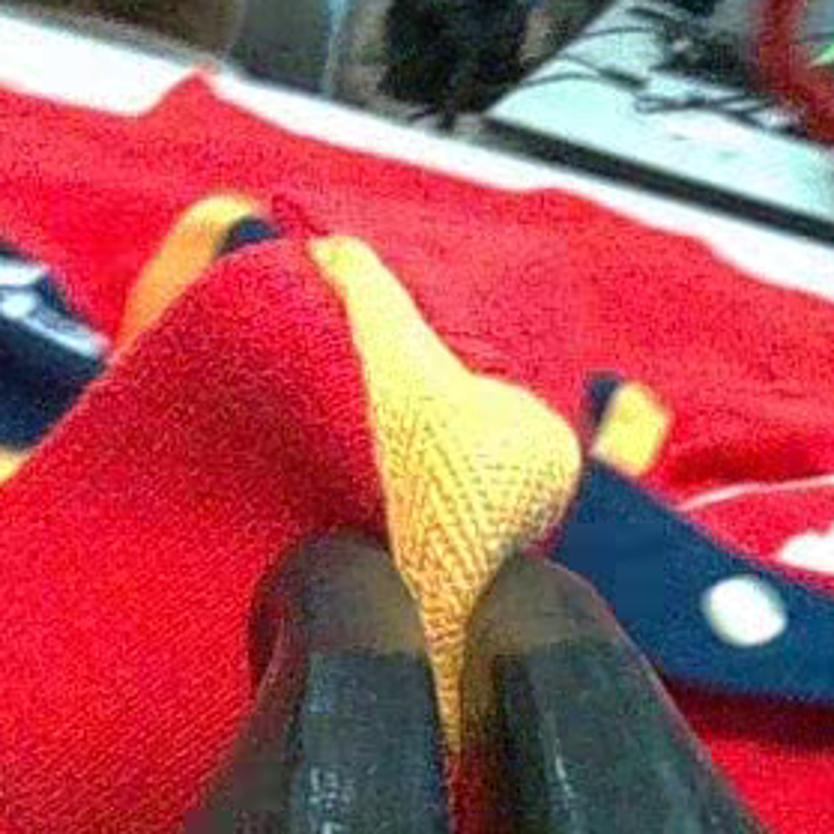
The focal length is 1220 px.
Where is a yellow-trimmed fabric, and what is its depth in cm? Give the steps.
Position in the image: (479, 461)
Endpoints: (385, 493), (576, 441)
Apparent span = sqrt((576 - 385)^2 + (493 - 441)^2) = 198 px
Real span: about 1.6 cm
Distance = focal length * real span / apparent span = 1220 * 1.6 / 198 = 9.9 cm
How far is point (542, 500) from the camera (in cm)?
9.4
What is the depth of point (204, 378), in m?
0.11
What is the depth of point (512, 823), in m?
0.07
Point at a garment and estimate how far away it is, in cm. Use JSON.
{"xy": [85, 512], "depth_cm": 11.9}
